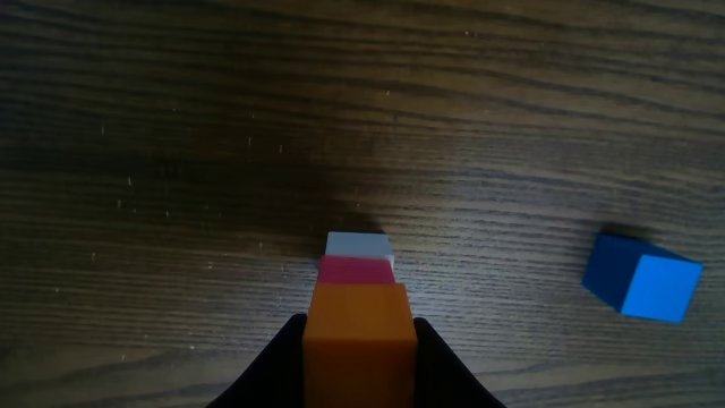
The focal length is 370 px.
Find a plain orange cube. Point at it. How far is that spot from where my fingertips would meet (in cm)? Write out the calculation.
Where the fingertips would meet: at (356, 340), depth ≈ 9.7 cm
Plain orange cube: at (358, 339), depth ≈ 8.4 cm
Ahead = object depth - fingertip depth = 8.4 - 9.7 = -1.3 cm
Right of the fingertips ≈ 0.1 cm
Down from the fingertips ≈ -0.5 cm
Distance = √(ahead² + right² + down²) = √((-1.3)² + 0.1² + (-0.5)²) = 1.4 cm
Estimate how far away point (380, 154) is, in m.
0.155
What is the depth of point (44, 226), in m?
0.157
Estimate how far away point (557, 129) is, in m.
0.155
